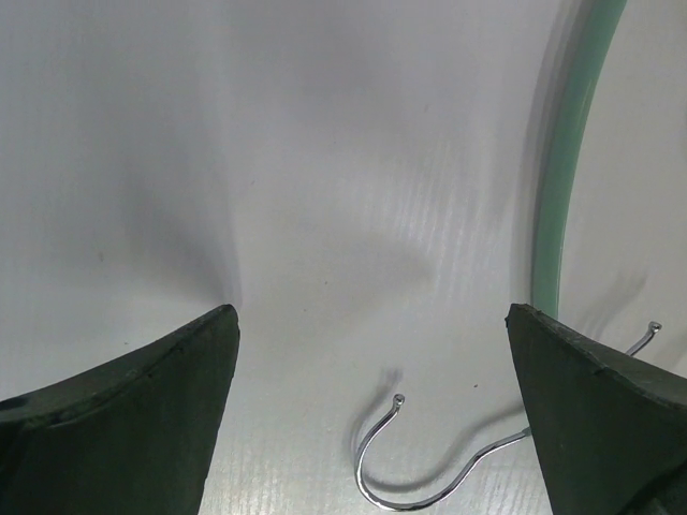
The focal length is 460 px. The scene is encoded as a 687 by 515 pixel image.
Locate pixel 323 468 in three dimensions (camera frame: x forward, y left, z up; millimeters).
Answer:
(181, 7, -83)

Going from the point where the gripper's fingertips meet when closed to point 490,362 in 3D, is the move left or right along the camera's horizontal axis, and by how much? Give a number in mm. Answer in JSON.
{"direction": "right", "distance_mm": 49}

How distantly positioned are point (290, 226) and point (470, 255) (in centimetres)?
6.6

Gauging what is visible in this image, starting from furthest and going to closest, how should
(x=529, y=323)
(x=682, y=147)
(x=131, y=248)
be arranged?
(x=682, y=147), (x=131, y=248), (x=529, y=323)

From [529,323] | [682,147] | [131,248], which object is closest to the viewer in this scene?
[529,323]

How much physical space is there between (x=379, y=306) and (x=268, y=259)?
0.043 metres

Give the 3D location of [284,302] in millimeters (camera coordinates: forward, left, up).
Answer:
(161, 20, -15)

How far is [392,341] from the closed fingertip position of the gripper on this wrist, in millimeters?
27

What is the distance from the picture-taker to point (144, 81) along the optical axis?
0.137 meters

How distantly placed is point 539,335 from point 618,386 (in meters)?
0.039

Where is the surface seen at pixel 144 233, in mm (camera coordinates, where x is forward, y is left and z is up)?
(148, 62, 7)

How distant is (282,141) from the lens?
0.147 meters

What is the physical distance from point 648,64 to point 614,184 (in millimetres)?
44

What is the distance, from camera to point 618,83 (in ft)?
0.524

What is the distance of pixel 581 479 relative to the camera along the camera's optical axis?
0.094 metres

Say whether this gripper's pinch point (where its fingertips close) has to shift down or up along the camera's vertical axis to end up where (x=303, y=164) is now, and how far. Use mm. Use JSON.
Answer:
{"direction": "up", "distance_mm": 48}

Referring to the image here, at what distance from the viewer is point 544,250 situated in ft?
0.558

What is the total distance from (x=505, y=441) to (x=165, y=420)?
14.8 cm

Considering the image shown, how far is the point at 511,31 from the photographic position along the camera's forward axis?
0.490ft

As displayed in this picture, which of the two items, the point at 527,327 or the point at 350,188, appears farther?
the point at 350,188

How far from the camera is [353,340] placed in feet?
0.554

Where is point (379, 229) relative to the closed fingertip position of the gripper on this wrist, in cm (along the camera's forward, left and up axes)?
(1.1, -0.3, 2.8)

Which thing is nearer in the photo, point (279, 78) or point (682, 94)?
point (279, 78)

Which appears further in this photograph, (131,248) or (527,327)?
(131,248)

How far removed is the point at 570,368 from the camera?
0.324 feet

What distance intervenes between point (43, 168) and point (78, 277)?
0.033 meters

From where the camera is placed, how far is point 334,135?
149 millimetres
